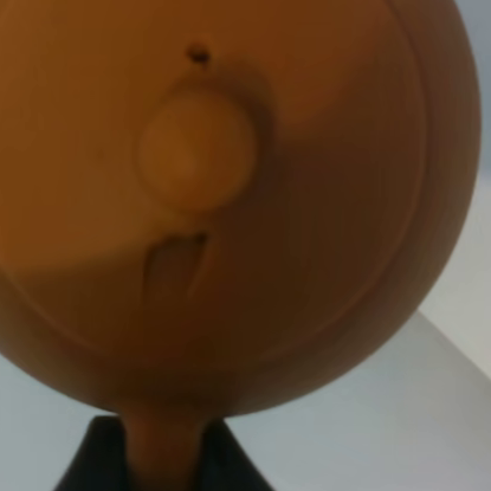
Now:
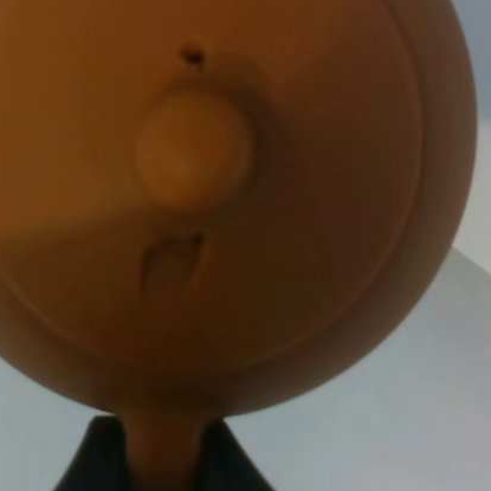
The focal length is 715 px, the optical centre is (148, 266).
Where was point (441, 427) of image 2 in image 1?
[359, 449]
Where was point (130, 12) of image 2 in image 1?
[131, 2]
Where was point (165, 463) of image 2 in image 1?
moved
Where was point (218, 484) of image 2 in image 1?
on the gripper
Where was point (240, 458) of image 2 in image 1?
on the gripper
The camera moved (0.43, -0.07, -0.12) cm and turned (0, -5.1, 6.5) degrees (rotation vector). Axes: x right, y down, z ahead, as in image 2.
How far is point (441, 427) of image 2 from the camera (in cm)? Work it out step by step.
In image 1: (359, 449)
Lens distortion: small
Corrected for the turn = (359, 449) rotated by (0, 5.1, -6.5) degrees = (450, 425)
Parallax in x = 450 - 441 = 9 px, too small to triangulate
Depth ~ 34.3 cm
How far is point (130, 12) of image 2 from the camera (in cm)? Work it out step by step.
In image 1: (131, 2)
Lens distortion: small
Corrected for the turn = (131, 2) rotated by (0, 5.1, -6.5) degrees = (165, 2)
Parallax in x = 165 - 130 = 35 px
Pixels from centre = 165 - 148 = 17 px
Depth = (focal length * move right - pixels from centre * move ahead) / parallax = (715 * 0.43 - 17 * (-0.12)) / 35 = (307.45 - (-2.04)) / 35 = 309.49 / 35 = 8.8 cm
